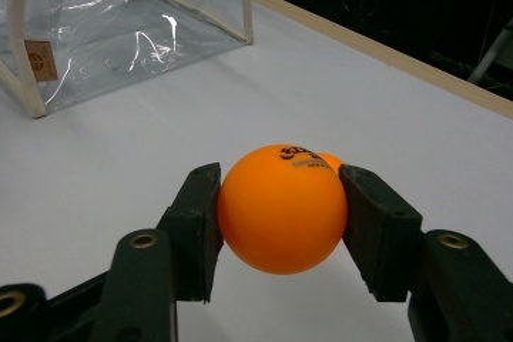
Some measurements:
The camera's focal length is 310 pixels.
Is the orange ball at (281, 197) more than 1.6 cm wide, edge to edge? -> Yes.
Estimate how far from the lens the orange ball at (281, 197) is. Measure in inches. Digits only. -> 3.1
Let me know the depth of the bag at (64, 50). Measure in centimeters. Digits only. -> 33.2
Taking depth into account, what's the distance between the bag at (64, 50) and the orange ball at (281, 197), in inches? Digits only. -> 14.1
